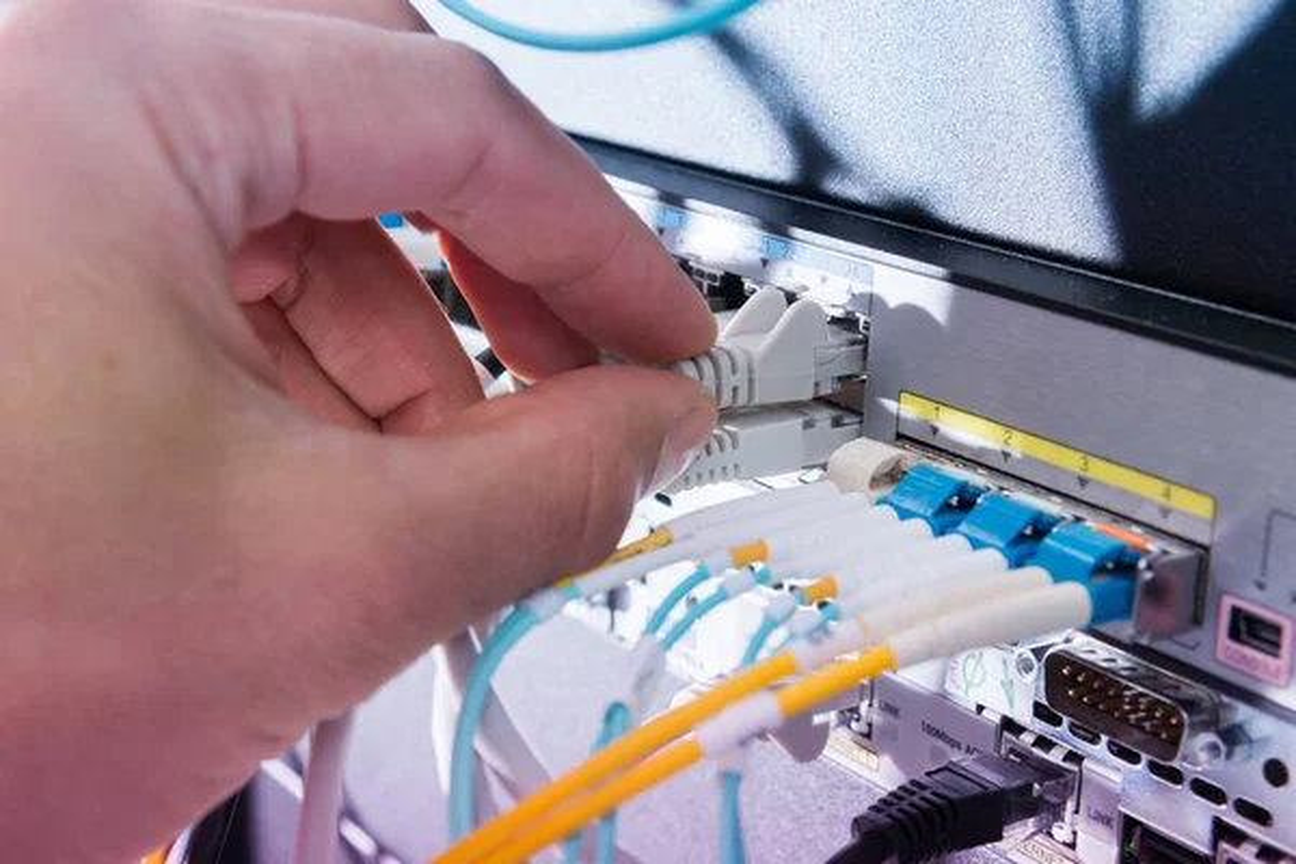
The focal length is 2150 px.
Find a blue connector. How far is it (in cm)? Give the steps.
Pixel: (1091, 569)
Edge pixels: (1050, 534), (1132, 603)
Span in the image = sqrt((1132 - 1050)^2 + (603 - 534)^2) = 107 px
Actual span: about 1.6 cm
Depth = focal length * actual span / span in the image = 2150 * 1.6 / 107 = 32.1 cm
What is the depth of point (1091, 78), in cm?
33.7
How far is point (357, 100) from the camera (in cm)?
30.8
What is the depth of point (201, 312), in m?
0.283
